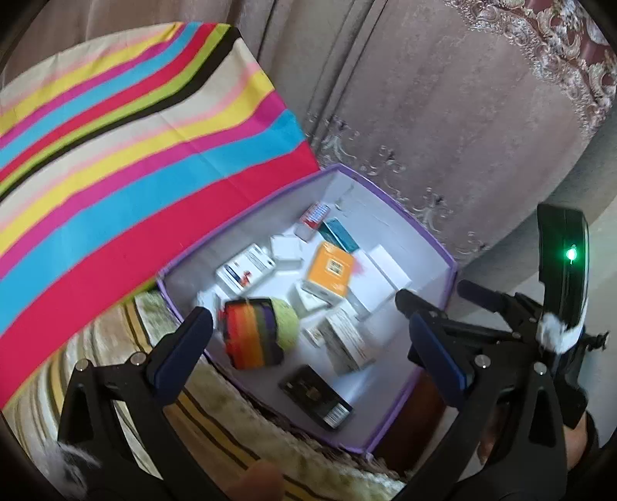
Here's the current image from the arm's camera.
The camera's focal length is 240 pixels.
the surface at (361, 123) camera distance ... 88 cm
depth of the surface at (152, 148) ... 27 cm
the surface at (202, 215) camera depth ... 23 cm
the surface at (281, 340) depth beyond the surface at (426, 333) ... 18 cm
